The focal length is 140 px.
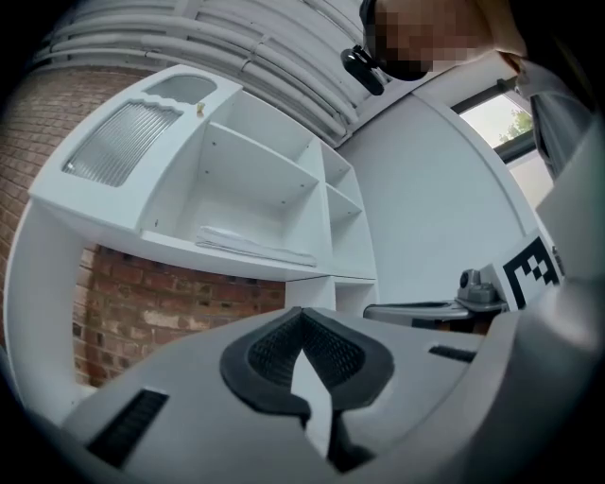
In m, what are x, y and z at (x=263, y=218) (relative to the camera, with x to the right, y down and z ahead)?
(-0.159, -0.094, 0.583)

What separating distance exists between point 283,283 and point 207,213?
0.43 meters

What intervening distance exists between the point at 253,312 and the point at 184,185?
50.2cm

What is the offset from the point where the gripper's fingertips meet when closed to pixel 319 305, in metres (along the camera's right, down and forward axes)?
(0.045, 0.128, 0.263)

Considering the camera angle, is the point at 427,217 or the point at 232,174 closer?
the point at 232,174

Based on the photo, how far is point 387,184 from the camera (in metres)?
0.94

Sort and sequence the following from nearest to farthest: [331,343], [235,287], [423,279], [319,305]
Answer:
[331,343], [319,305], [235,287], [423,279]

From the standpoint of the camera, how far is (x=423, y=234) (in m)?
0.69

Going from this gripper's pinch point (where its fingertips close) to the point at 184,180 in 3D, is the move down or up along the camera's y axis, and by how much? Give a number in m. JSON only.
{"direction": "up", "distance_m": 0.218}

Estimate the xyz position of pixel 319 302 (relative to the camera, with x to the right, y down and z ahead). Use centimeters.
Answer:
(5.3, 17.1, 37.7)

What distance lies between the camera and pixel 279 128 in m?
0.55

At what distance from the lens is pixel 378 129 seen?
1086 millimetres

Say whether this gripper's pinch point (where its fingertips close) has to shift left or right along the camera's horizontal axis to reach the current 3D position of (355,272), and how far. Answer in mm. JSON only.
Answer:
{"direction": "right", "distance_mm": 178}

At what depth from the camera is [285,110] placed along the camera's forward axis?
92.9 centimetres

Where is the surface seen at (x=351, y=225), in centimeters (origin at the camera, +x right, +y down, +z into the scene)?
(25.1, -7.8, 68.6)

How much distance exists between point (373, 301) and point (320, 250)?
1.104 feet

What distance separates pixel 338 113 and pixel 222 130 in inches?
63.40

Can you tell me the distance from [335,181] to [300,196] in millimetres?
422

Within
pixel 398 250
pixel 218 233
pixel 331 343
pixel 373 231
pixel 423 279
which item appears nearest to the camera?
pixel 331 343

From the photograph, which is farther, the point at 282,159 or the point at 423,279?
the point at 423,279

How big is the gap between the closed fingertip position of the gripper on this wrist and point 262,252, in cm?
18.0

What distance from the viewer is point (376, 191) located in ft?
3.32

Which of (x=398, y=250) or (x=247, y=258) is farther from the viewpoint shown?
(x=398, y=250)

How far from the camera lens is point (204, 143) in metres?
0.31

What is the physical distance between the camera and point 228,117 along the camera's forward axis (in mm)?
454

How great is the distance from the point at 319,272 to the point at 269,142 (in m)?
0.66

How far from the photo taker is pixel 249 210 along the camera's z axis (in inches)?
21.71
